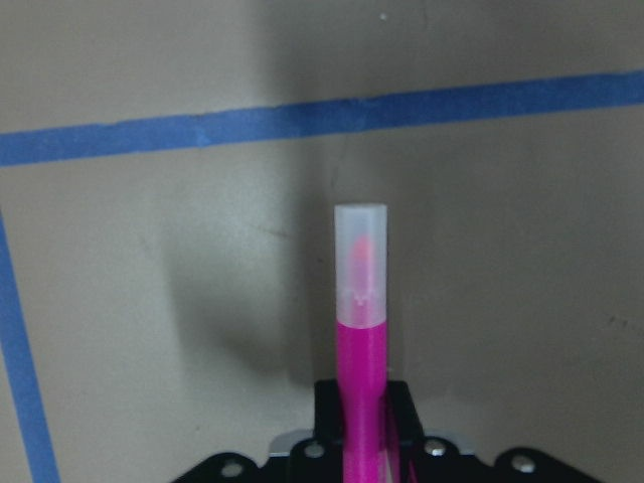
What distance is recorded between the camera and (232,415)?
0.531 ft

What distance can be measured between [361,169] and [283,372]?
74 millimetres

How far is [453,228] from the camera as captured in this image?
5.91 inches

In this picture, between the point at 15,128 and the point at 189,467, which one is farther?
the point at 189,467

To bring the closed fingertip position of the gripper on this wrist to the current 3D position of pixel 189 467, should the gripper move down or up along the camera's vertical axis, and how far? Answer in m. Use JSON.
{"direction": "down", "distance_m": 0.022}

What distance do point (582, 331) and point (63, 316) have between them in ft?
0.57

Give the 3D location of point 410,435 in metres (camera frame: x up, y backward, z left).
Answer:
(-0.052, -0.123, -0.022)

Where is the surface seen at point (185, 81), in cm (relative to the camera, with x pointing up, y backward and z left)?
(4.9, -14.2, 4.3)

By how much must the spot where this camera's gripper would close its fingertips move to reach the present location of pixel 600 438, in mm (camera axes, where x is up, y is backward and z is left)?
(-11, -3, -85)

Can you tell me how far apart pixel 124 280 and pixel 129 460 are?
66 mm

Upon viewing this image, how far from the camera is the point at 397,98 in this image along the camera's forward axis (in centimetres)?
14.3

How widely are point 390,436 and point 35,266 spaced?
0.13 meters

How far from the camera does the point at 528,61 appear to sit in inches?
5.55

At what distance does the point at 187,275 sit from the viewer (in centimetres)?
15.3

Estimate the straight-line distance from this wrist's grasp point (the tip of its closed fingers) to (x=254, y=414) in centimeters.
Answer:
3.7

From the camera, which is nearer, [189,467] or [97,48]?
[97,48]

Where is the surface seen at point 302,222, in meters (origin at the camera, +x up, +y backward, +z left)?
(0.006, -0.150, 0.008)

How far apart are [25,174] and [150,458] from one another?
0.10 metres

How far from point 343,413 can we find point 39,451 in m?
0.11

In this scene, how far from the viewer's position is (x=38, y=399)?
0.16 m

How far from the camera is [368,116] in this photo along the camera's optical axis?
0.14 metres

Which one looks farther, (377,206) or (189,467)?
(189,467)

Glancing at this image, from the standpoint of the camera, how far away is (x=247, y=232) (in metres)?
0.15

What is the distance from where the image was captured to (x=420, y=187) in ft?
0.48

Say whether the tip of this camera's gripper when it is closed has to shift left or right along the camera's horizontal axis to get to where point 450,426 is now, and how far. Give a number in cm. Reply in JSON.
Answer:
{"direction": "right", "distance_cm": 3.2}
